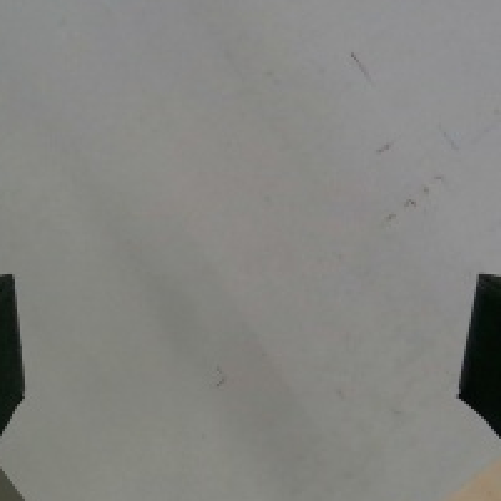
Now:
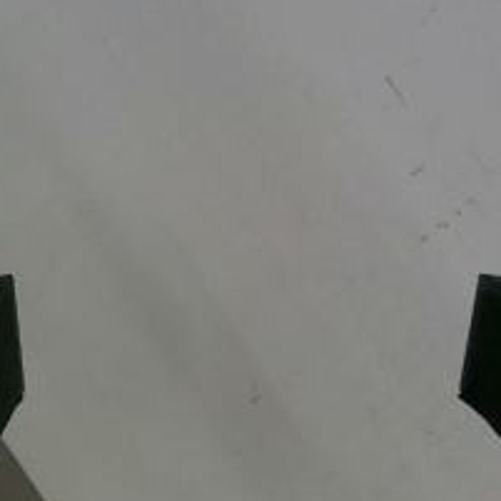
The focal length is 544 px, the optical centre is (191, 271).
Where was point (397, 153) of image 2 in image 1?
[363, 130]
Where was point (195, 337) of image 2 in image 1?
[160, 321]
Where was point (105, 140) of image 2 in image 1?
[66, 125]
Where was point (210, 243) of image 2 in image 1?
[174, 226]
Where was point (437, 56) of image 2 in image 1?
[403, 29]
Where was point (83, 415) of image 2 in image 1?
[50, 400]
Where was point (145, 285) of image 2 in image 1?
[109, 270]
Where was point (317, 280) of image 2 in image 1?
[283, 261]
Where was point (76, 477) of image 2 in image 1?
[44, 461]
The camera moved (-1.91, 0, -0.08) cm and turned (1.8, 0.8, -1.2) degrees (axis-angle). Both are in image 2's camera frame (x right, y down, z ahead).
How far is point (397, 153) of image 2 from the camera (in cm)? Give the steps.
Match in image 1: (363, 130)
Lens distortion: small
Without the rotation = (363, 130) rotated by (-1.8, -0.8, 1.2) degrees = (356, 152)
Shift in x = 356 − 397 = -41 px
Pixels from centre = 356 − 191 = 165 px
Depth = (focal length × move right − pixels from centre × move ahead) ÷ shift = (544 × (-1.91) − 165 × (-0.08)) ÷ (-41) = (-1039.04 − (-13.2)) ÷ (-41) = -1025.84 ÷ (-41) = 25.0 cm
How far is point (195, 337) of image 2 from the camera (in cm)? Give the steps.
Match in image 1: (160, 321)
Lens distortion: small
Without the rotation = (160, 321) rotated by (-1.8, -0.8, 1.2) degrees = (151, 338)
Shift in x = 151 − 195 = -44 px
Pixels from centre = 151 − 191 = -40 px
Depth = (focal length × move right − pixels from centre × move ahead) ÷ shift = (544 × (-1.91) − (-40) × (-0.08)) ÷ (-44) = (-1039.04 − 3.2) ÷ (-44) = -1042.24 ÷ (-44) = 23.7 cm
